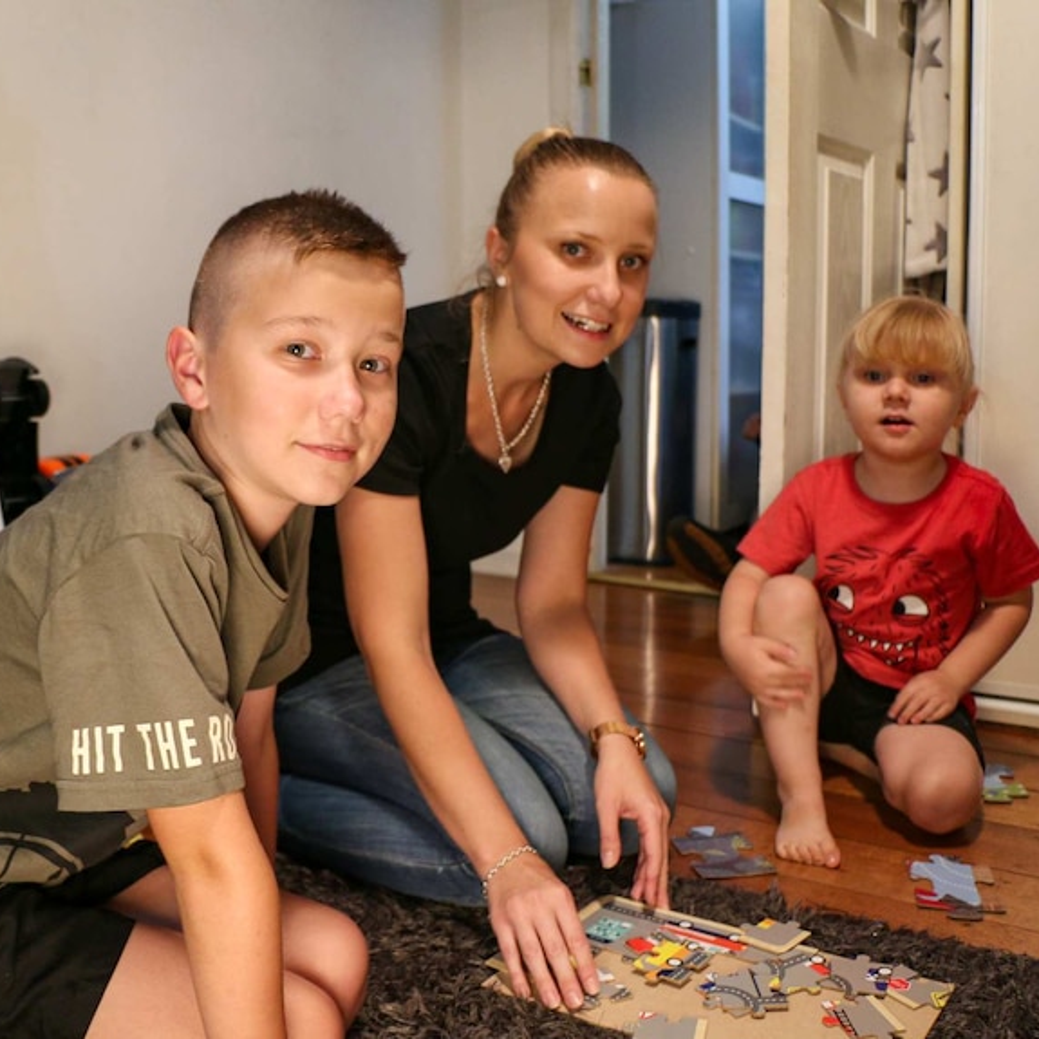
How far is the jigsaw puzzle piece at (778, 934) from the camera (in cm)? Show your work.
Opposite edges: (739, 927), (809, 935)
Physical span ≈ 8.1 cm
Apparent span = √((809 − 739)² + (935 − 927)²) = 70 px
Focal length ≈ 1260 px
Distance from the camera = focal length × physical span ÷ apparent span = 1260 × 8.1 ÷ 70 = 145.8 cm
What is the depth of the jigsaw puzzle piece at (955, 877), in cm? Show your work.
Opposite edges: (914, 860), (990, 883)
Physical span ≈ 10.6 cm
Apparent span = √((990 − 914)² + (883 − 860)²) = 79 px
Distance from the camera = focal length × physical span ÷ apparent span = 1260 × 10.6 ÷ 79 = 169.1 cm
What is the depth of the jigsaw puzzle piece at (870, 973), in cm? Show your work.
Opposite edges: (829, 972), (916, 976)
Physical span ≈ 9.4 cm
Apparent span = √((916 − 829)² + (976 − 972)²) = 87 px
Distance from the camera = focal length × physical span ÷ apparent span = 1260 × 9.4 ÷ 87 = 136.1 cm
